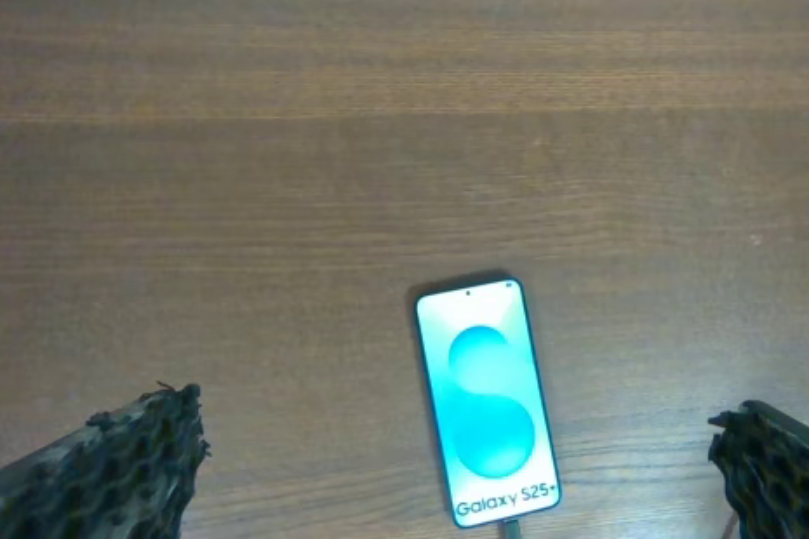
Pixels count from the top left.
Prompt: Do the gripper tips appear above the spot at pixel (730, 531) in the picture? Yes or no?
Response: yes

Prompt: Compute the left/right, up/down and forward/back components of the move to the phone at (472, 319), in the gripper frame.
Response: 0.1 cm to the right, 15.3 cm down and 24.6 cm forward

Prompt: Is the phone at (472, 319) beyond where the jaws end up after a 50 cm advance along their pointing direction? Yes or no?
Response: no

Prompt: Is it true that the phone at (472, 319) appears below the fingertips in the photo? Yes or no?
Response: no

